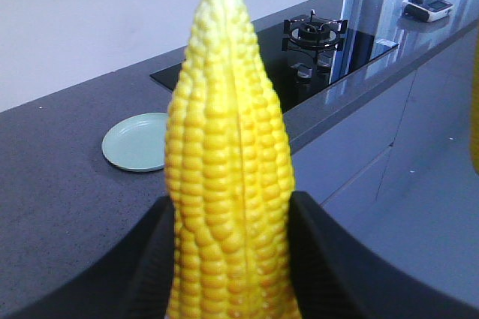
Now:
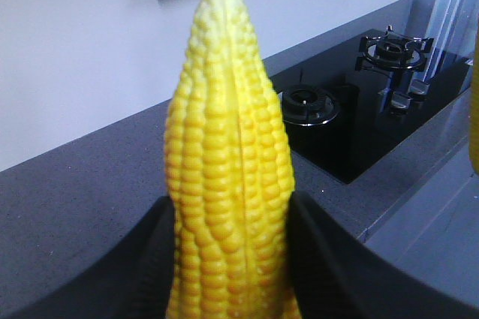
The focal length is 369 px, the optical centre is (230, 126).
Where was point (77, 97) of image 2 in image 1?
[15, 67]
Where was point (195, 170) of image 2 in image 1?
moved
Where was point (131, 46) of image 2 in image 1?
[63, 23]
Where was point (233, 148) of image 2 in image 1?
moved
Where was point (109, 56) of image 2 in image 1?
[44, 31]
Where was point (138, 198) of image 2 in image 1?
[60, 146]
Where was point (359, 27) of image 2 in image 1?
[292, 13]
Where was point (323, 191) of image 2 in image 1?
hidden
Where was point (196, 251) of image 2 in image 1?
moved
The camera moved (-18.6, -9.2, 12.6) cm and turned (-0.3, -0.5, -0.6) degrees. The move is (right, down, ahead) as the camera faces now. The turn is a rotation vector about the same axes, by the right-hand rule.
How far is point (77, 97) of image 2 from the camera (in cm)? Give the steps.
In image 1: (15, 67)
Lens distortion: small
With the camera's turn undone = (15, 67) rotated by (0.3, 0.5, 0.6) degrees = (20, 63)
Shift in x = 20 - 77 = -57 px
Pixels from centre = 20 - 230 = -210 px
Depth = (focal length * move right - pixels from centre * move ahead) / shift = (369 * (-18.6) - (-210) * 12.6) / (-57) = (-6863.4 - (-2646)) / (-57) = -4217.4 / (-57) = 74.0 cm
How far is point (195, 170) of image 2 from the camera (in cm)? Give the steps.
In image 1: it moved, so can't triangulate
Depth ≈ 10.3 cm
